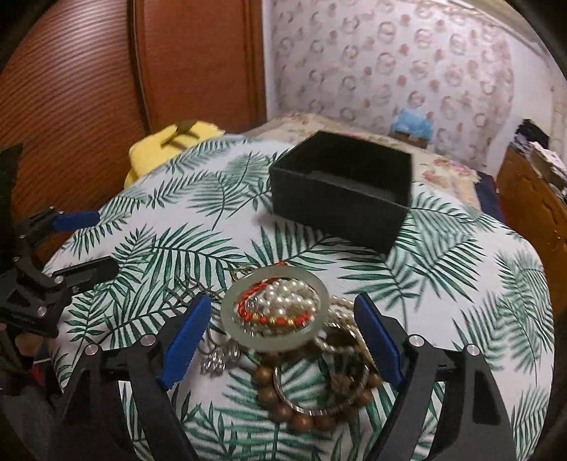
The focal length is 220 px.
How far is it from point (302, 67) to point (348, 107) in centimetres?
61.1

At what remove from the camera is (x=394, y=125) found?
5.129 ft

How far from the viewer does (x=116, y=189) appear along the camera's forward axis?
0.688 m

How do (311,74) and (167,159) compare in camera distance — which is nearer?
(167,159)

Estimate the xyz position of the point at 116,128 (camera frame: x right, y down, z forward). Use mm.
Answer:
(-642, -429, 579)

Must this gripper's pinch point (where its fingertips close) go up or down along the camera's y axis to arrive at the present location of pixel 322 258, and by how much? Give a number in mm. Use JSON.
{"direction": "up", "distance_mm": 20}

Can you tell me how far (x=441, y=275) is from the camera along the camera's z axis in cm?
16.7

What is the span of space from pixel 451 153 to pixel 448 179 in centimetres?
101.4

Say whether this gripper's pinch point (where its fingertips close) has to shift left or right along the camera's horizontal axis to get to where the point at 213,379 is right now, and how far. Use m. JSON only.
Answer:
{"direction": "left", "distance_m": 0.047}

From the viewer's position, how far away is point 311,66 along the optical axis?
1576 millimetres

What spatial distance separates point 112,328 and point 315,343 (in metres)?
0.175

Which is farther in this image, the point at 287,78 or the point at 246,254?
the point at 287,78

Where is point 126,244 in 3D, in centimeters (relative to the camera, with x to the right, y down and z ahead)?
(-18.4, 0.6, 21.0)

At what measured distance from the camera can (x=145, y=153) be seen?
0.506 meters

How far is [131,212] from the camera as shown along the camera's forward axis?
253 millimetres

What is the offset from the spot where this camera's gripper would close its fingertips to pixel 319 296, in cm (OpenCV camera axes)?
(2.3, 0.0, 0.4)

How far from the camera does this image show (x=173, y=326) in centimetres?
7.8

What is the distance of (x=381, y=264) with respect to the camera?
0.181 meters

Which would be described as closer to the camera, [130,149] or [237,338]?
[237,338]

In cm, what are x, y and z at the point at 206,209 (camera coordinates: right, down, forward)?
(-9.0, -3.6, 24.6)

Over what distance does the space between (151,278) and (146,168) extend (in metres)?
0.463

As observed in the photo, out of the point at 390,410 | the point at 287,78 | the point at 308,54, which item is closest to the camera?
the point at 390,410

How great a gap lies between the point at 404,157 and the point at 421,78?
1.889 meters

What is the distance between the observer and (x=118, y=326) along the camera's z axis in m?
0.142

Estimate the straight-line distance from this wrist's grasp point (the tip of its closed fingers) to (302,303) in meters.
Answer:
0.012

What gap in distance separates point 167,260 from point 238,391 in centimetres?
13.8

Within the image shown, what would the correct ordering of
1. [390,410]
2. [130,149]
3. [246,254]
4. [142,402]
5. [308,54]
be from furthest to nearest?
[308,54] > [130,149] > [246,254] > [390,410] > [142,402]
